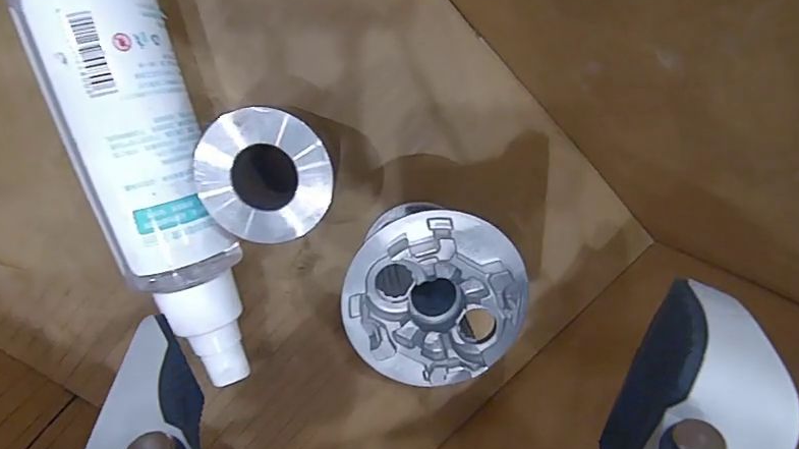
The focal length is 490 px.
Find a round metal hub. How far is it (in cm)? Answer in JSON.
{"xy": [430, 297], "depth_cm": 15.8}
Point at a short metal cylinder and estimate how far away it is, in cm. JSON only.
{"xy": [262, 170], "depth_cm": 14.4}
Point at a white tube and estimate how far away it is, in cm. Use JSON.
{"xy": [90, 20], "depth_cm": 12.8}
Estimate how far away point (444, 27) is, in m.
0.177
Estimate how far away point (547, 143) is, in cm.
19.7
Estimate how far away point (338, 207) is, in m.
0.193
